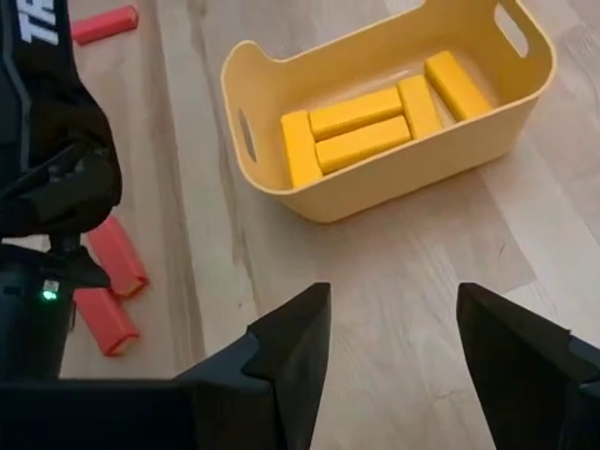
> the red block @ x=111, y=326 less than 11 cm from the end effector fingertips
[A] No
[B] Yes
[A] No
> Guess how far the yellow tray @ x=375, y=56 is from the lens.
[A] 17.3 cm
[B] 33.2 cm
[B] 33.2 cm
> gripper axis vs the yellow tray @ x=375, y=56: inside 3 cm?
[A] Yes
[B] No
[B] No
